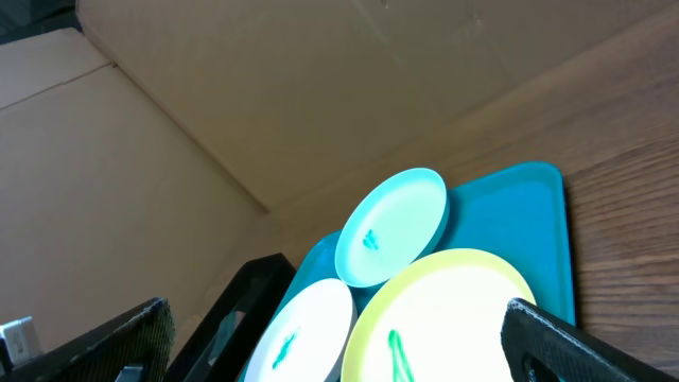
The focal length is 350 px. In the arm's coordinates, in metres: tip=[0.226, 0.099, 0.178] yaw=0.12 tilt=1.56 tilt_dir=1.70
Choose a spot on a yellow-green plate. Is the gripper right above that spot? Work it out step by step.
Yellow-green plate: at (446, 312)
Where the gripper would land: below the picture
Error right in the picture ≈ -0.032 m
Error up in the picture ≈ 0.165 m
Picture right, in the arm's axes = (cos(yaw), sin(yaw)) = (cos(0.12), sin(0.12)) = (0.993, 0.120)
Picture up, in the arm's axes = (-sin(yaw), cos(yaw)) = (-0.120, 0.993)
Move = error right × picture right + error up × picture up = -0.032 × (0.993, 0.120) + 0.165 × (-0.120, 0.993) = (-0.052, 0.160) m
New position = tip + move = (0.226, 0.099) + (-0.052, 0.160) = (0.174, 0.259) m
Length of the move = √((-0.052)² + 0.160²) = 0.168 m
Lined up (within 0.02 m)? 0.168 ≥ 0.02, so no
